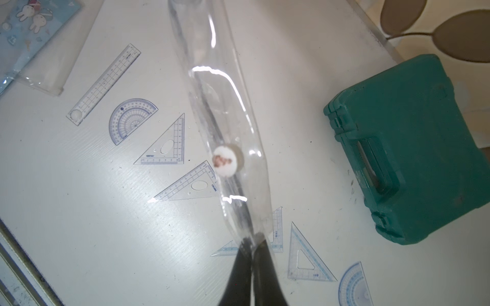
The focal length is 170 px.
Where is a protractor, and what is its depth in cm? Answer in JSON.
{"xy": [133, 120], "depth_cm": 30.2}
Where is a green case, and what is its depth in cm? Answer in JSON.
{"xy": [413, 143], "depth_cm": 26.4}
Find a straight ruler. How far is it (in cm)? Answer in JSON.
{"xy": [103, 83], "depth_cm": 30.4}
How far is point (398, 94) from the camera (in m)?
0.267
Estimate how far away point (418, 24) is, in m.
0.303
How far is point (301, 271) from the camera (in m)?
0.296
